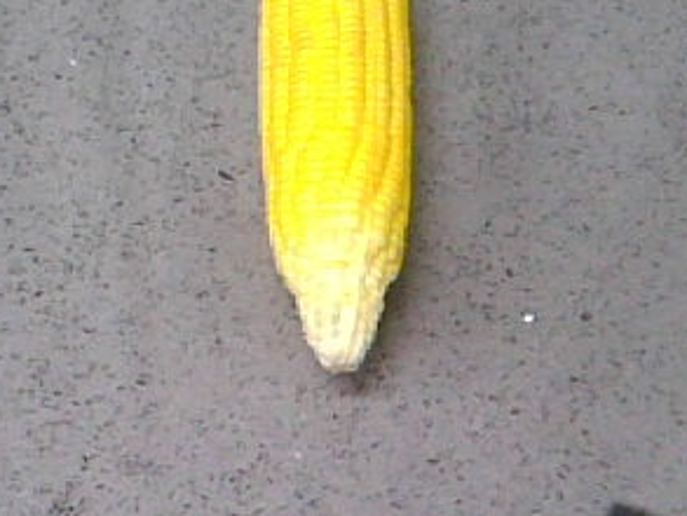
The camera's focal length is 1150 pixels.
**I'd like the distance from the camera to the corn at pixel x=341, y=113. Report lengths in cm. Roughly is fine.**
Looks like 35 cm.

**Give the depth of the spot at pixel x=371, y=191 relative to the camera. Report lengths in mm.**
Maybe 335 mm.

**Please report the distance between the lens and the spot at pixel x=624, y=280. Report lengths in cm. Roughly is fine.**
37 cm from the camera.

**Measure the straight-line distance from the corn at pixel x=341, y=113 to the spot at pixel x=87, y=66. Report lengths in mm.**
~122 mm

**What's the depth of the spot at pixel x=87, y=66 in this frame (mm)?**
Roughly 423 mm.

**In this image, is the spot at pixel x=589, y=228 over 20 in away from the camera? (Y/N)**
N

